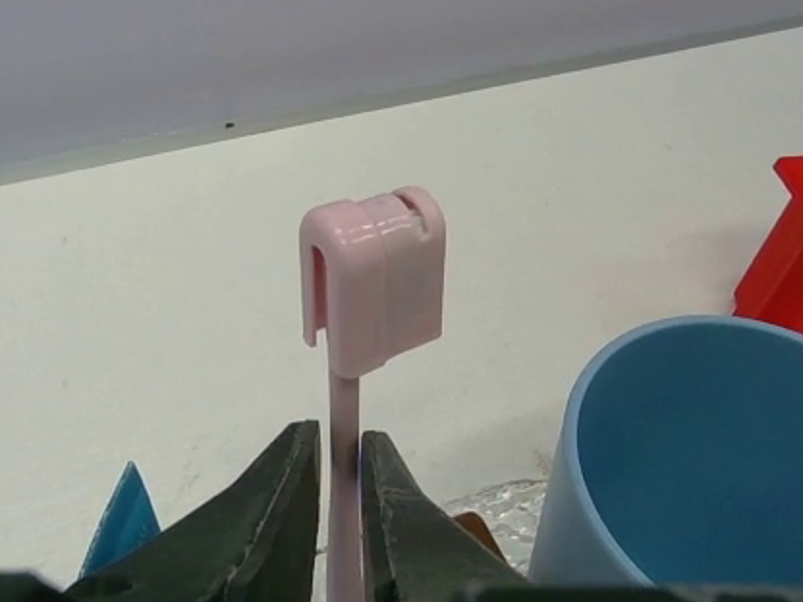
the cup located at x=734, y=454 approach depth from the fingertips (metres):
0.034
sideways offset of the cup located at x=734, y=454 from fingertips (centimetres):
right by 11.0
